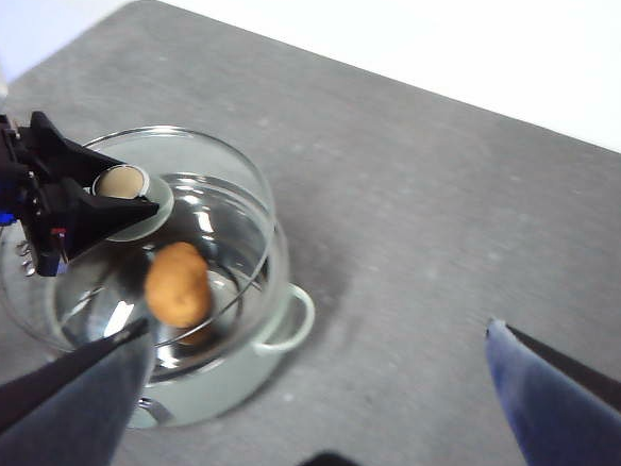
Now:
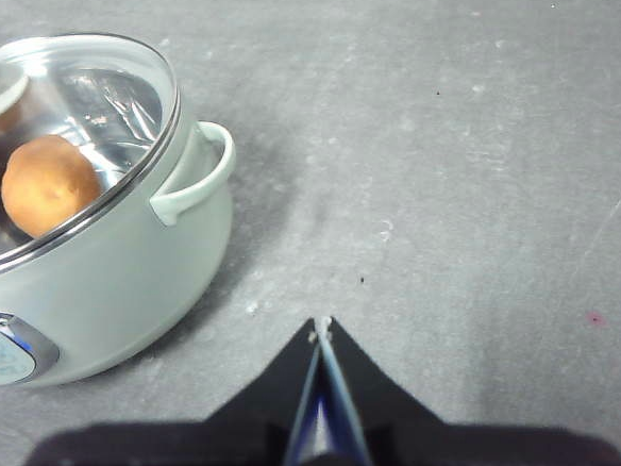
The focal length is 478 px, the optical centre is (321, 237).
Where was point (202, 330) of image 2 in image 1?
[252, 405]
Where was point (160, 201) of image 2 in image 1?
[260, 347]
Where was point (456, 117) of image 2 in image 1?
[470, 279]
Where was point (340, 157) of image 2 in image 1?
[376, 287]
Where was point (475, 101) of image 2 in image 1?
[488, 268]
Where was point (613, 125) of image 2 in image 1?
[580, 325]
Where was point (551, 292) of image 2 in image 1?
[490, 450]
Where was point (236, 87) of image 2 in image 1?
[312, 191]
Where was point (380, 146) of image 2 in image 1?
[407, 286]
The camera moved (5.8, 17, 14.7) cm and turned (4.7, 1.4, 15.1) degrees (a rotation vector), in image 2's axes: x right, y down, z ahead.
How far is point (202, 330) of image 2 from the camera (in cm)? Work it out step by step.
In image 1: (252, 405)
Lens distortion: small
Corrected for the turn = (252, 405) rotated by (-4.7, -1.4, -15.1) degrees = (291, 465)
Parallax in y = 465 - 330 = 135 px
Pixels from centre = 465 - 237 = 228 px
Depth = (focal length * move down - pixels from centre * move ahead) / parallax = (478 * 17 - 228 * 14.7) / 135 = (8126 - 3351.6) / 135 = 4774.4 / 135 = 35.4 cm
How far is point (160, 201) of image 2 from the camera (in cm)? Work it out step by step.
In image 1: (260, 347)
Lens distortion: small
Corrected for the turn = (260, 347) rotated by (-4.7, -1.4, -15.1) degrees = (283, 403)
Parallax in y = 403 - 201 = 202 px
Pixels from centre = 403 - 237 = 166 px
Depth = (focal length * move down - pixels from centre * move ahead) / parallax = (478 * 17 - 166 * 14.7) / 202 = (8126 - 2440.2) / 202 = 5685.8 / 202 = 28.1 cm
